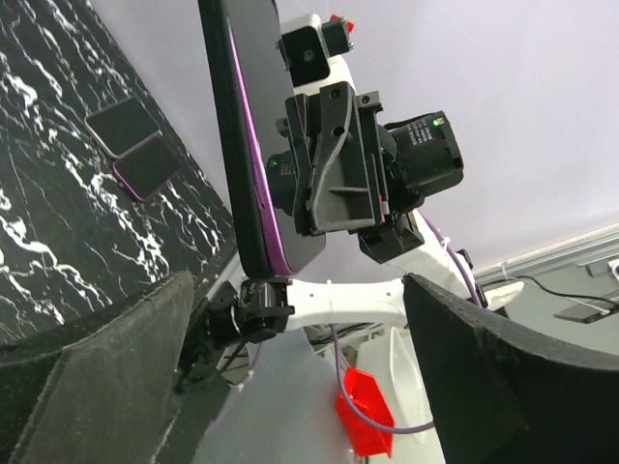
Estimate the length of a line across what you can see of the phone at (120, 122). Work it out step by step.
True span: about 7.4 cm
Opposite edges: (110, 105), (134, 146)
Span in pixels = sqrt((134 - 110)^2 + (146 - 105)^2) = 48 px
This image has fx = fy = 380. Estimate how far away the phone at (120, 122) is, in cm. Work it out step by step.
Depth = focal length * true span / span in pixels = 380 * 7.4 / 48 = 58.6 cm
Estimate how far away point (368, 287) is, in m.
0.57
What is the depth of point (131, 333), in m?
0.10
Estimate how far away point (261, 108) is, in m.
0.17
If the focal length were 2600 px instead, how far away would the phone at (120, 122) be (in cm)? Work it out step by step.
Depth = focal length * true span / span in pixels = 2600 * 7.4 / 48 = 400.8 cm
